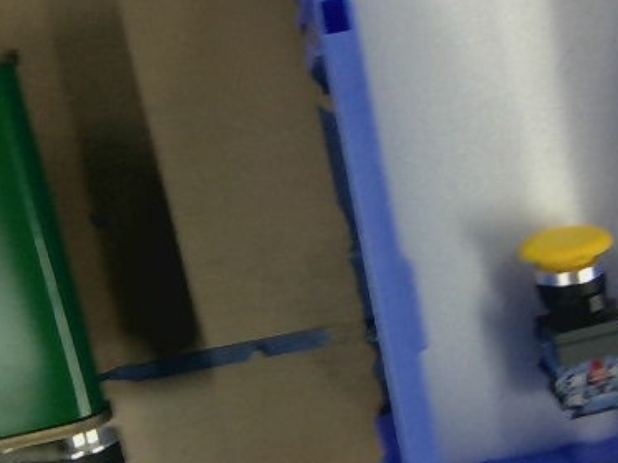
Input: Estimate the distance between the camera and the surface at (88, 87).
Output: Approx. 0.372 m
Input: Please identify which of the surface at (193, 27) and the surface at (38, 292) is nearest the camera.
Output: The surface at (38, 292)
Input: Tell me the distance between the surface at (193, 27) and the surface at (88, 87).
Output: Approx. 0.059 m
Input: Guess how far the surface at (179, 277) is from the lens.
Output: Approx. 0.387 m
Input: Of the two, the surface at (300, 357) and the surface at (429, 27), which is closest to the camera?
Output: The surface at (429, 27)
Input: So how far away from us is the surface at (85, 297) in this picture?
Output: Approx. 0.387 m
